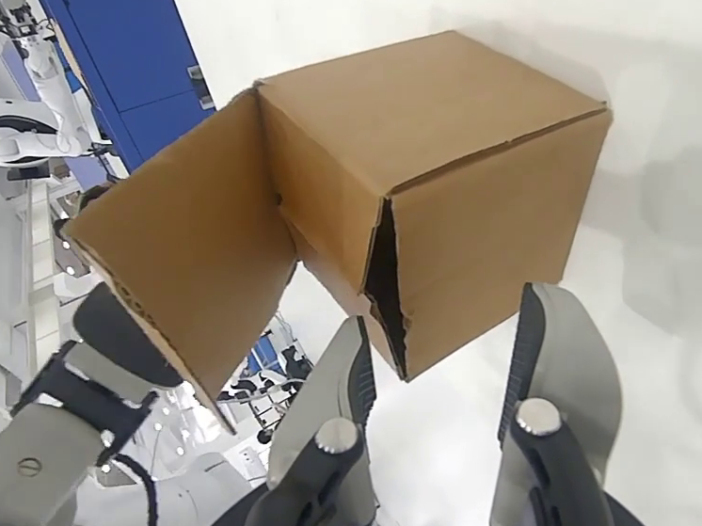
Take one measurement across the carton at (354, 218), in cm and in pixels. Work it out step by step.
Real size ≈ 14.7 cm
Edge pixels: (167, 355), (549, 78)
Apparent size = √((549 - 167)² + (355 - 78)²) = 472 px
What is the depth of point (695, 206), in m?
0.130
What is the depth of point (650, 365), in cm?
17.3
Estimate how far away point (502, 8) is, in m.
0.149
